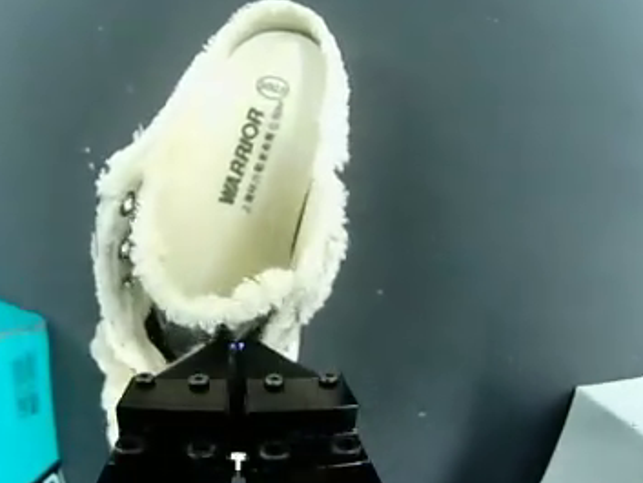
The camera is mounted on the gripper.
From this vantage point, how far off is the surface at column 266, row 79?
15.9 cm.
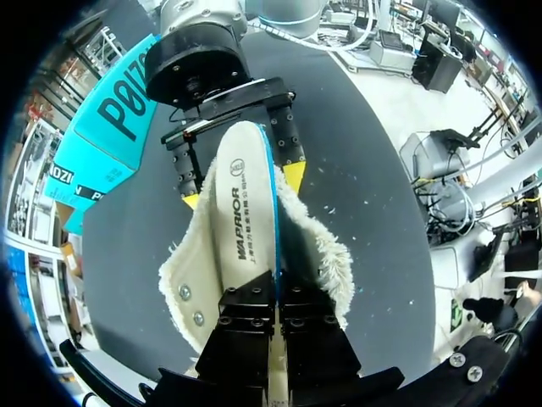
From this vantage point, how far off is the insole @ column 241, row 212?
12.1 cm.
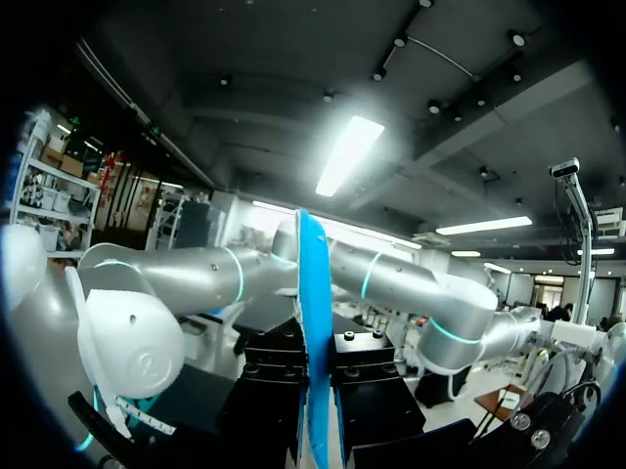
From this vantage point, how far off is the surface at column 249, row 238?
477.6 cm.
